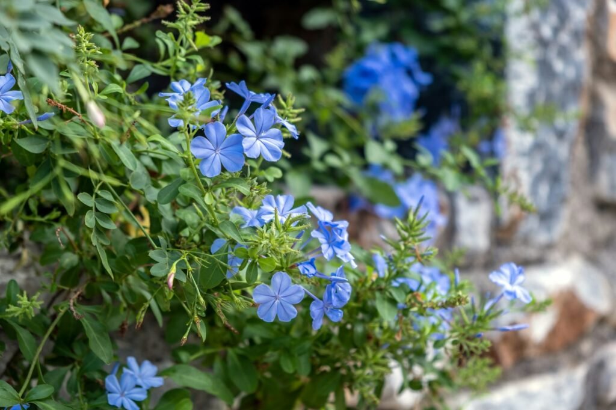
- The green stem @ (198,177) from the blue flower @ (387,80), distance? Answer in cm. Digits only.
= 34.8
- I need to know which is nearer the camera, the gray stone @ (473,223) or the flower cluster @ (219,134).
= flower cluster
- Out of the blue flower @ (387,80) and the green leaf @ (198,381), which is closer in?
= green leaf
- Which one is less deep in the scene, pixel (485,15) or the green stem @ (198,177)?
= green stem @ (198,177)
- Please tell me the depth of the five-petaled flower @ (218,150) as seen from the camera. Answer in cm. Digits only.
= 47.2
